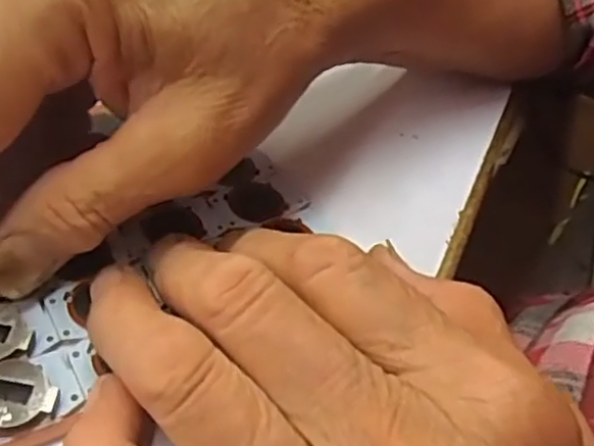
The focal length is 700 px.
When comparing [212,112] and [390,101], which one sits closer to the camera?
[212,112]

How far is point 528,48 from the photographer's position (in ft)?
0.927

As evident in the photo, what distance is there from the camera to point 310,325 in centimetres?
14.8

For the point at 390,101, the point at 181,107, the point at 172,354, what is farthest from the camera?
the point at 390,101

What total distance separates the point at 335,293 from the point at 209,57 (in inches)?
2.47

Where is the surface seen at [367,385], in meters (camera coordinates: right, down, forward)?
(0.013, 0.030, 0.142)

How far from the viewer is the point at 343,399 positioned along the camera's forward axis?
14.0 centimetres

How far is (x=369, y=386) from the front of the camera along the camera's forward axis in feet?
0.465

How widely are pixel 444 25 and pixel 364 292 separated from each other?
12.3 cm

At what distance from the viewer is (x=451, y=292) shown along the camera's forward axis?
0.192 meters

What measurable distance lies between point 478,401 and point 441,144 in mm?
154

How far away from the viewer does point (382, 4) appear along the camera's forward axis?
0.698ft

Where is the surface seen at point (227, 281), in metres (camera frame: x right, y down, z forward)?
(-0.015, 0.012, 0.151)

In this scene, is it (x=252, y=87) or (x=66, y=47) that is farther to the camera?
(x=252, y=87)

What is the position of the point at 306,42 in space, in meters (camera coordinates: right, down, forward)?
(0.003, -0.049, 0.188)

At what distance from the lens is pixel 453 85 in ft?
0.992

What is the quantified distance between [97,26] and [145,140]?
30 mm

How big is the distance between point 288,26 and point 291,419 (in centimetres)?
9.8

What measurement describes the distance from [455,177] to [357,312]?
0.123 m

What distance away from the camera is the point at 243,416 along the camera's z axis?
0.449ft

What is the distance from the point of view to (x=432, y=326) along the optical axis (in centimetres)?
15.2

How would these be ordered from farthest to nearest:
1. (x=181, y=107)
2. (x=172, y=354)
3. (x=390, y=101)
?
1. (x=390, y=101)
2. (x=181, y=107)
3. (x=172, y=354)

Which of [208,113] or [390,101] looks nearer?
[208,113]
